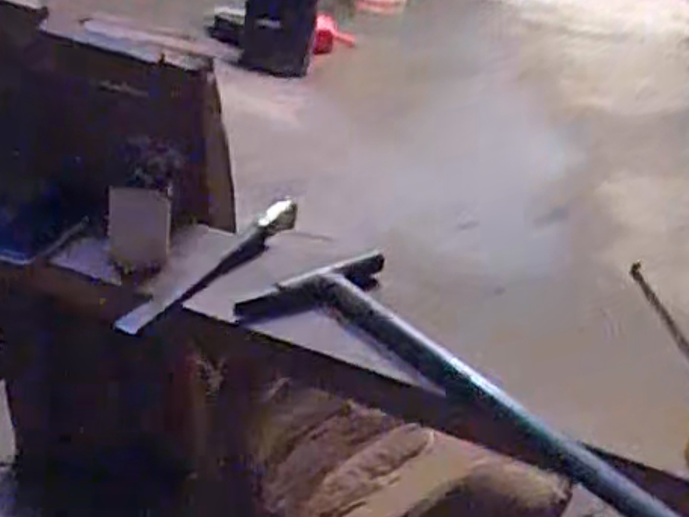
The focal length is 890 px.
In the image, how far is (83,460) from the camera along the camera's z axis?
0.775m

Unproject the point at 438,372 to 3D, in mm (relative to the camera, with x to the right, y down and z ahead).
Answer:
(73, 89, 693)

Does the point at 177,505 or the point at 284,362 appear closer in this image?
the point at 284,362

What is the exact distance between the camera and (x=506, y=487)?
0.782m

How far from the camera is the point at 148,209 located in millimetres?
769

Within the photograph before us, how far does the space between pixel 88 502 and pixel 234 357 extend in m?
0.212

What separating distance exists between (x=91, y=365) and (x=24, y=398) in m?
0.071

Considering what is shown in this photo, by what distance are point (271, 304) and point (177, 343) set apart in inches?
3.54

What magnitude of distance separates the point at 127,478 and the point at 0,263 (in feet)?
0.732

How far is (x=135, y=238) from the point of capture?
79.1 cm

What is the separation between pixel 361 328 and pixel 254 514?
0.217m

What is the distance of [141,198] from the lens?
76.0cm

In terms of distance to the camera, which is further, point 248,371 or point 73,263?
point 73,263

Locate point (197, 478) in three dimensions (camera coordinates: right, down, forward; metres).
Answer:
(-0.133, 0.199, 0.789)

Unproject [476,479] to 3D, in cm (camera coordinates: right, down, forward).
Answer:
(11.6, 19.5, 78.0)

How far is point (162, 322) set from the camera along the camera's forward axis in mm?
708

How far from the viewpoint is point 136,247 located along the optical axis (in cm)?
79.8

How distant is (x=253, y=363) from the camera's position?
28.20 inches

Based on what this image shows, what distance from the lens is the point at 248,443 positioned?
0.784 m

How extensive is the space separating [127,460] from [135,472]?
13 mm
